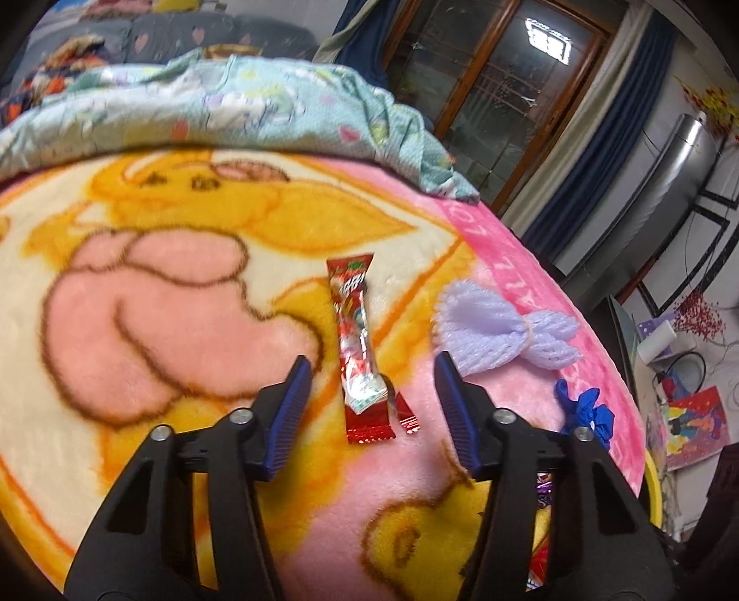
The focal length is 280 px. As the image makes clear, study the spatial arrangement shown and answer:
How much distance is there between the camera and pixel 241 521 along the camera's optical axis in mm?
41

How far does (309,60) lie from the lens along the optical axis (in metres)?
1.920

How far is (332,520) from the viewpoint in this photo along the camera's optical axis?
3.60 inches

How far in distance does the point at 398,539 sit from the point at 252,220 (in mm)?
223

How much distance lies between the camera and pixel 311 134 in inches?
11.85

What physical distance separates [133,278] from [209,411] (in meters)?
0.096

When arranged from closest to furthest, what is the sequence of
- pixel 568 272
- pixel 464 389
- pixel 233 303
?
pixel 464 389 → pixel 233 303 → pixel 568 272

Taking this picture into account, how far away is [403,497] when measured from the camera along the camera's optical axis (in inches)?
4.28

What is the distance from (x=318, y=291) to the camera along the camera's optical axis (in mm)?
177

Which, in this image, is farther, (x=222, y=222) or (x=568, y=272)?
(x=568, y=272)

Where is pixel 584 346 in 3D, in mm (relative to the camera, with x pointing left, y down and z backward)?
(-275, 66, -282)

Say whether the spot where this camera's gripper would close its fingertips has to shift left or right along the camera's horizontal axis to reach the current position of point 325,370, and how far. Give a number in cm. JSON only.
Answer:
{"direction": "left", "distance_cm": 2.2}

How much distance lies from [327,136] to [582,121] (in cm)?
201.1

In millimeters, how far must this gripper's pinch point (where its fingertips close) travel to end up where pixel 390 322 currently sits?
57

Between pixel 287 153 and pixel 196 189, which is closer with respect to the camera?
pixel 196 189

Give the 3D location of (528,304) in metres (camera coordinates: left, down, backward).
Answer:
(-0.178, 0.011, -0.283)

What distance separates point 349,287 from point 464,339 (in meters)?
0.077

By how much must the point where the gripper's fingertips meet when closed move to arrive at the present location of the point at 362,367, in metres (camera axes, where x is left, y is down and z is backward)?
(0.003, 0.001, -0.006)

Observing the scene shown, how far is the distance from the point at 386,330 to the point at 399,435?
0.220 ft

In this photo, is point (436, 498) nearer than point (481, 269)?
Yes

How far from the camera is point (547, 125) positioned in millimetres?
1615

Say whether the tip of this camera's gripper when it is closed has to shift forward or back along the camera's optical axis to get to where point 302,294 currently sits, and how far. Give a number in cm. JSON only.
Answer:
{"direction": "forward", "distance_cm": 4.0}

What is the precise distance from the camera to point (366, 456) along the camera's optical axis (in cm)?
11.8

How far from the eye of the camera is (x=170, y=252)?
14.9 centimetres

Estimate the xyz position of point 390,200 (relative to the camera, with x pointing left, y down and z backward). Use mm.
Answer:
(-24, -107, -311)

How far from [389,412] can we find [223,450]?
0.306 feet

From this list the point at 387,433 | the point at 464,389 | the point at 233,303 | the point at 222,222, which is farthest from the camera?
the point at 222,222
